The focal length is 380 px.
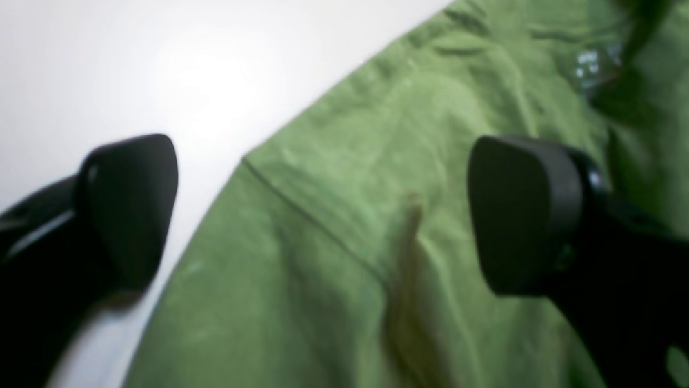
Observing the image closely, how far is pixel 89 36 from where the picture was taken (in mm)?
113

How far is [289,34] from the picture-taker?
0.470ft

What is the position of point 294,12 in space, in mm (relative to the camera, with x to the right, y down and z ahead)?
(-20, -72, 146)

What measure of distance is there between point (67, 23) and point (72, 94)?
2.3 centimetres

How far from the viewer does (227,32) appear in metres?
0.13

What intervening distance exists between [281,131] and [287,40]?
0.04 meters

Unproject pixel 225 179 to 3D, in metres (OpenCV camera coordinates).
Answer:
(-0.041, -0.005, 0.126)

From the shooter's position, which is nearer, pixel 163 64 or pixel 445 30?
pixel 163 64

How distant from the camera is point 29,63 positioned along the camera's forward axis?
0.11 m

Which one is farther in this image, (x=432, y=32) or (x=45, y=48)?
(x=432, y=32)

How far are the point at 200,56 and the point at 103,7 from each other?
3.3 cm

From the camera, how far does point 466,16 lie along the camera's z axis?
0.18m

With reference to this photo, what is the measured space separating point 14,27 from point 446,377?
18.1 centimetres

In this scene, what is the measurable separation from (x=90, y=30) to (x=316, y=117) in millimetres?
80

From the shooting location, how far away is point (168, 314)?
0.11 meters

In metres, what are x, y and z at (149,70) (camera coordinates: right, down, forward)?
(-0.065, -0.041, 0.120)

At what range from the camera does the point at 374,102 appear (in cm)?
15.8

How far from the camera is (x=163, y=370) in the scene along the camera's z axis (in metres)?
0.11

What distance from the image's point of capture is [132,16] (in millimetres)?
119

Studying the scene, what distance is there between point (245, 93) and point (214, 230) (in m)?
0.05

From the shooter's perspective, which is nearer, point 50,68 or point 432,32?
point 50,68
